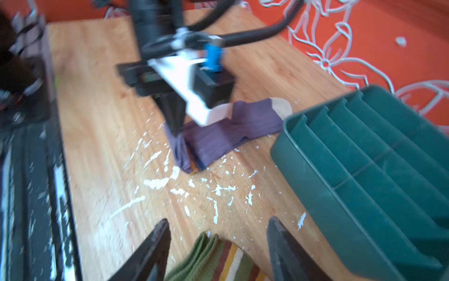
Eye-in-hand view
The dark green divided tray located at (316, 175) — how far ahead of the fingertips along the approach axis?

4.3 inches.

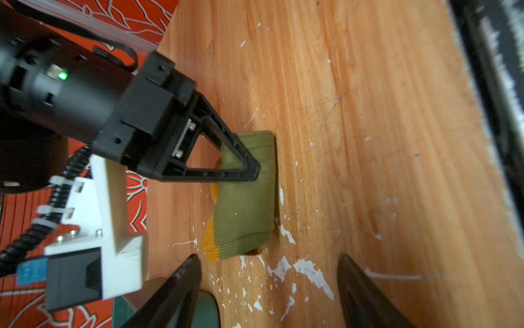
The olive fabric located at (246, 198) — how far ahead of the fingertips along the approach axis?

2.6 inches.

